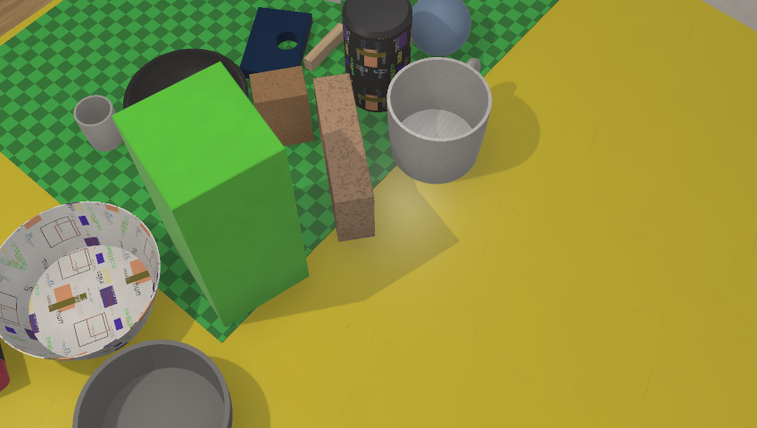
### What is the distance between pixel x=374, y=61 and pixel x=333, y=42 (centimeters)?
12 cm.

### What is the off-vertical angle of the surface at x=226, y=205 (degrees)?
0°.

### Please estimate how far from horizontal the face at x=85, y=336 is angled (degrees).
0°.

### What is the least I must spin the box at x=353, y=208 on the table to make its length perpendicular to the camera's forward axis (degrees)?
80°.

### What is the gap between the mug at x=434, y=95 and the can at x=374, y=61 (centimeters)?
1 cm.

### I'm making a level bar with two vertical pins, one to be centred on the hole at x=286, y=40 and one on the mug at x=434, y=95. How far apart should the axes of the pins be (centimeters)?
20 cm.

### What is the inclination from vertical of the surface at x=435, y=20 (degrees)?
53°.

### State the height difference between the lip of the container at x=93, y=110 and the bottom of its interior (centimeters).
5 cm.

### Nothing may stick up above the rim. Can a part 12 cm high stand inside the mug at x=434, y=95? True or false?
False.

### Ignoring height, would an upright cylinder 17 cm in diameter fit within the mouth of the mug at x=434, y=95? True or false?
False.

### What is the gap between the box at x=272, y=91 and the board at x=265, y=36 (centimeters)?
4 cm.

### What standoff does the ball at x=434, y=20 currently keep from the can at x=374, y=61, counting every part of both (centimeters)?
2 cm.

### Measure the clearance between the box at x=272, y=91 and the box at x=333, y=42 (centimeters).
5 cm.

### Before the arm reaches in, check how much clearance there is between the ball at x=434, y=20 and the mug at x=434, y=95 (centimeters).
4 cm.

